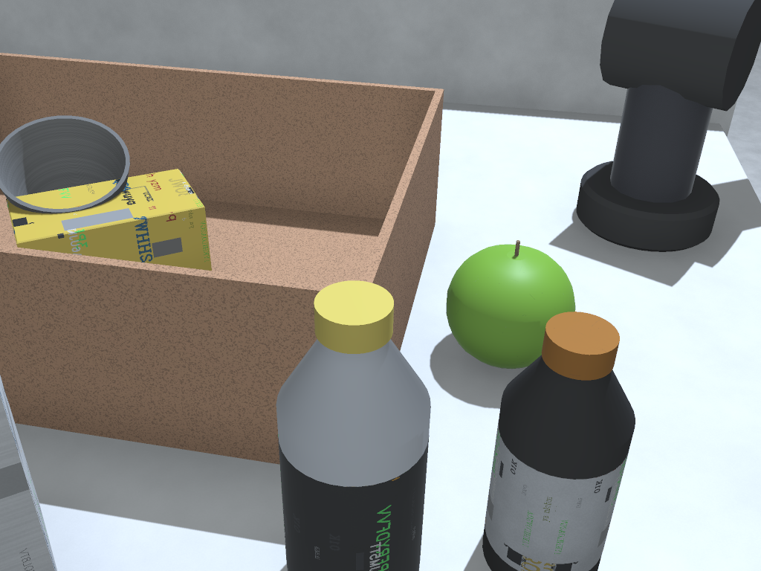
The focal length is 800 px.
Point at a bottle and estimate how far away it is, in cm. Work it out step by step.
Pixel: (353, 441)
Endpoints: (277, 425), (429, 425)
Apparent size = 429 − 277 = 152 px
Actual size ≈ 6.0 cm
Depth = focal length × actual size ÷ apparent size = 800 × 6.0 ÷ 152 = 31.6 cm
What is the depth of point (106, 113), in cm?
68.3
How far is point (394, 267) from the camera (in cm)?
46.0
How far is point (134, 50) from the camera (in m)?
0.975
